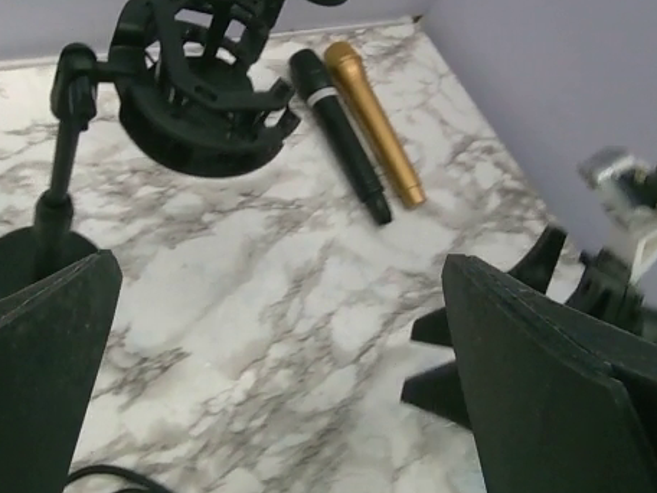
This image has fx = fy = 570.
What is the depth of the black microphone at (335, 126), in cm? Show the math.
True span ≈ 23.3 cm
Edge pixels: (298, 52), (384, 224)
Span in the image = sqrt((384 - 298)^2 + (224 - 52)^2) = 192 px
Distance = focal length * true span / span in the image = 570 * 23.3 / 192 = 69.2 cm
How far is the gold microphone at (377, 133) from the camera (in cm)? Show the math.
True span ≈ 23.2 cm
Edge pixels: (334, 43), (413, 207)
Span in the image = sqrt((413 - 334)^2 + (207 - 43)^2) = 182 px
Distance = focal length * true span / span in the image = 570 * 23.2 / 182 = 72.7 cm
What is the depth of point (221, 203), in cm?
57.8
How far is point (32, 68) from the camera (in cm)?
56.5
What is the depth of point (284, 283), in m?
0.564
